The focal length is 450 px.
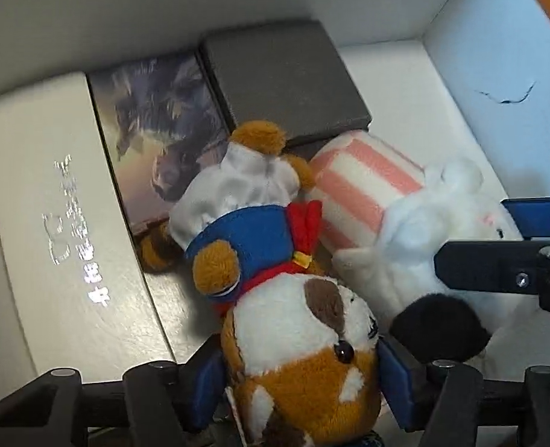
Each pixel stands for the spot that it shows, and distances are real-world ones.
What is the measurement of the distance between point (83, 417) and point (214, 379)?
39 mm

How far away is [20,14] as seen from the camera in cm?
13.0

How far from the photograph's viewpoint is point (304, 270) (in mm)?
149

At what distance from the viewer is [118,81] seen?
0.621 ft

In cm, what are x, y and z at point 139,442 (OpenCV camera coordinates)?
(-2.4, 3.8, 6.7)

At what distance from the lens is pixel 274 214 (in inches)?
6.02

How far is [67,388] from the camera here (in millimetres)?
81

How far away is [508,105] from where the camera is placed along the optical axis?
0.248m

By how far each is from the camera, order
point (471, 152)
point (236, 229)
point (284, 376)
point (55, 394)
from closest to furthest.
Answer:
1. point (55, 394)
2. point (284, 376)
3. point (236, 229)
4. point (471, 152)

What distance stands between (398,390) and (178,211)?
0.330 ft

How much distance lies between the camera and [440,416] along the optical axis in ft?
0.238

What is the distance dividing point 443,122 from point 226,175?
183 millimetres

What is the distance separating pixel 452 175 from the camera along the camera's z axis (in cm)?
18.3

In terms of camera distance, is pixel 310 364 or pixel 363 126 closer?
pixel 310 364

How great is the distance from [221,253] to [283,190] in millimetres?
36

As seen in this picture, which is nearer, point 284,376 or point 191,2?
point 284,376

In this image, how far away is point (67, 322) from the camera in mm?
154

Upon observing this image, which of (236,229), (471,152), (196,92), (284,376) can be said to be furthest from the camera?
(471,152)

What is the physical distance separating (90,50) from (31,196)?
67 mm

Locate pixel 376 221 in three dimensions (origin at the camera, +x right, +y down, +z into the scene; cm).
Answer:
(4.2, -0.1, 17.8)

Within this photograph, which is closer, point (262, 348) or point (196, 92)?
point (262, 348)

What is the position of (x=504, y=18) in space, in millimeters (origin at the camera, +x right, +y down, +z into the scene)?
(138, -127, 223)

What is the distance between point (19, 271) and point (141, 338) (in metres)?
0.057
